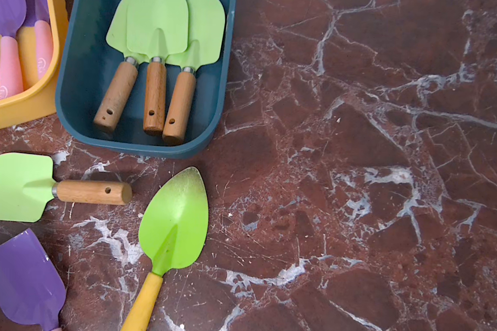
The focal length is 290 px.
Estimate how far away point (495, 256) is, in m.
0.302
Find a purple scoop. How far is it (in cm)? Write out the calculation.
Pixel: (17, 268)
Edges: (2, 244), (52, 330)
Span in the image = √((52 − 2)² + (330 − 244)²) = 99 px
Physical span ≈ 10.0 cm
Distance from the camera = focal length × physical span ÷ span in the image = 290 × 10.0 ÷ 99 = 29.3 cm
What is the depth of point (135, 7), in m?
0.354
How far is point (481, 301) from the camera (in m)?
0.295
